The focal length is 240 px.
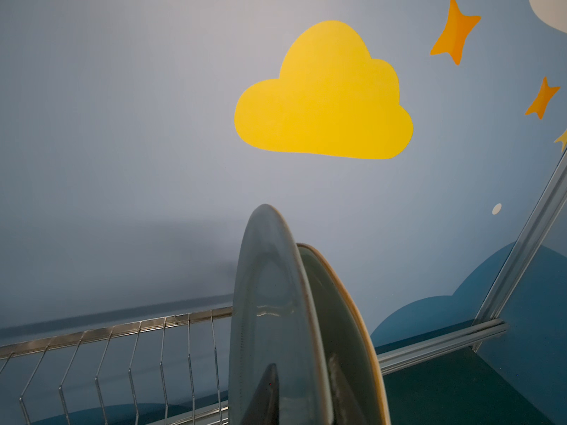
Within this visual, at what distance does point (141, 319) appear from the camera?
0.33 meters

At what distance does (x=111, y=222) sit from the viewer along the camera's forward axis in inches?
10.82

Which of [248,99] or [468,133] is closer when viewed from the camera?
[248,99]

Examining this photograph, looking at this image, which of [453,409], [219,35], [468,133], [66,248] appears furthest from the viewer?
[453,409]

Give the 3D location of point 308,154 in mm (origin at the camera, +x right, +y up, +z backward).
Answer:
(33, 68, -314)

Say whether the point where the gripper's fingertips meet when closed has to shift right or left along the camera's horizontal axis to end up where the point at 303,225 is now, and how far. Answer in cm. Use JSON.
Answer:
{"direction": "right", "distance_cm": 2.5}

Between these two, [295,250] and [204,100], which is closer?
[295,250]

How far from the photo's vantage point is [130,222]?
0.28m

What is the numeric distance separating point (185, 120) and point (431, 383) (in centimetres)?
73.0

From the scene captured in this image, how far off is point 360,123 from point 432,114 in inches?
4.87

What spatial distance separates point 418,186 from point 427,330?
0.42m

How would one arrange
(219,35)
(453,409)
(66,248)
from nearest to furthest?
(219,35) → (66,248) → (453,409)

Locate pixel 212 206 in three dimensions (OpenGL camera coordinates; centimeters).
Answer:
(-8.6, 0.5, -30.2)

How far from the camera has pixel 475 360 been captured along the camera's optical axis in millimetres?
604

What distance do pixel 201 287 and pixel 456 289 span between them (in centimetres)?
60.7

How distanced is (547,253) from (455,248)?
10.91 inches

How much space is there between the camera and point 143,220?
0.28 metres

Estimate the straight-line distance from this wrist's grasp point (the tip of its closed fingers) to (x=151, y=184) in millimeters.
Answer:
251

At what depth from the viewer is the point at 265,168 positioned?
304mm

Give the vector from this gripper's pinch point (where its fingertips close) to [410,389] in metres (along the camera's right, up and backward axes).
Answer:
(0.303, -0.340, -0.431)

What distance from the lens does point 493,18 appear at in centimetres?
32.2

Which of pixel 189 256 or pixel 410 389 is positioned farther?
pixel 410 389

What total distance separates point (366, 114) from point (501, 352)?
30.54 inches

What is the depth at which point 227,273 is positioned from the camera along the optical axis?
0.34m

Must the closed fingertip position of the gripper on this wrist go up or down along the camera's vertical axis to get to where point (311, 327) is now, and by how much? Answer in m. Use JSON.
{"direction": "up", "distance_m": 0.021}

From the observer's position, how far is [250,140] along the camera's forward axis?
0.29 metres

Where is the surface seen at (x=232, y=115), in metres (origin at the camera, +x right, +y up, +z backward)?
(-0.054, 0.096, -0.272)
